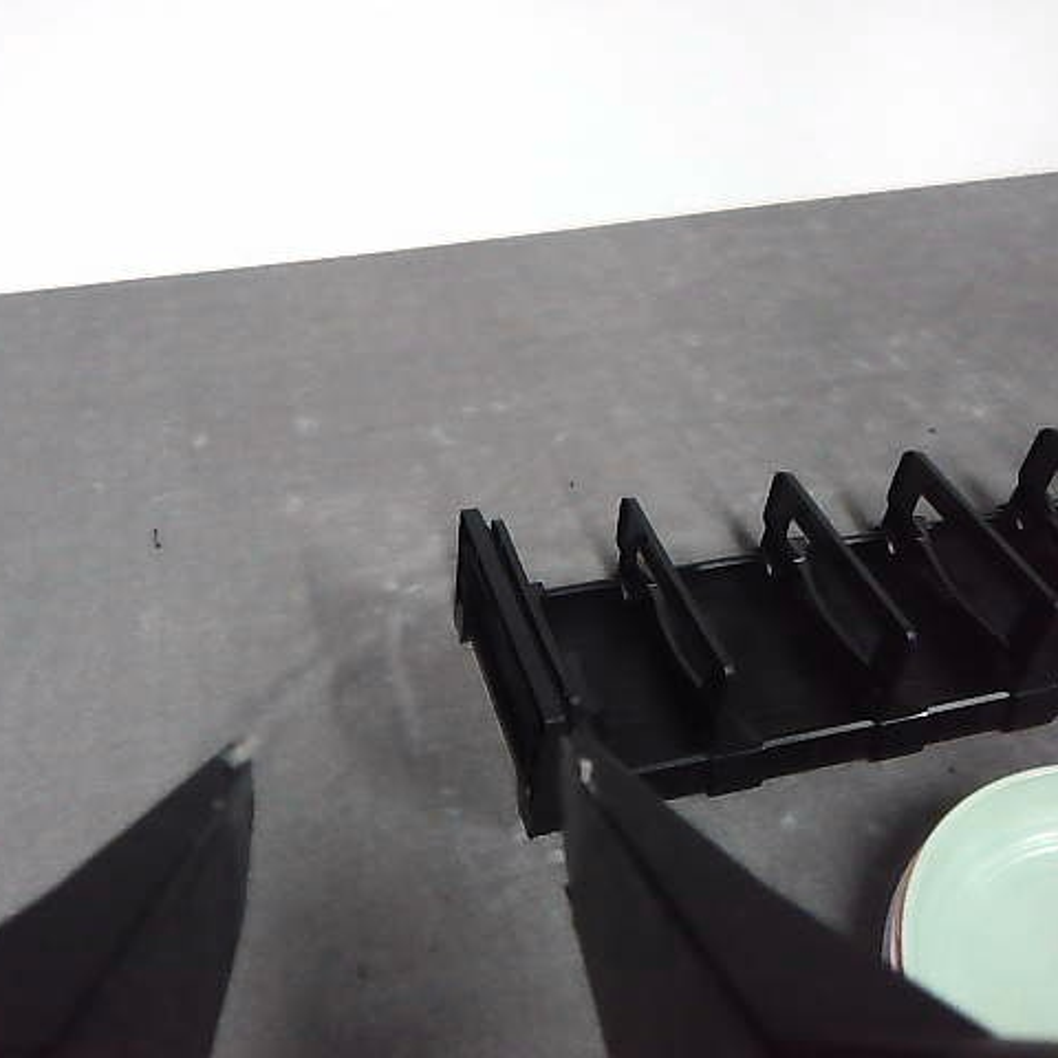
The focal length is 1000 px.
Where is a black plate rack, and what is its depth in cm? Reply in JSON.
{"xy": [821, 649], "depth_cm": 46.8}
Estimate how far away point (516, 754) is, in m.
0.44
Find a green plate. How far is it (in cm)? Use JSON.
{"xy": [997, 924], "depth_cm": 38.7}
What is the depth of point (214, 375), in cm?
66.0
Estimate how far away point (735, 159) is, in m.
0.79
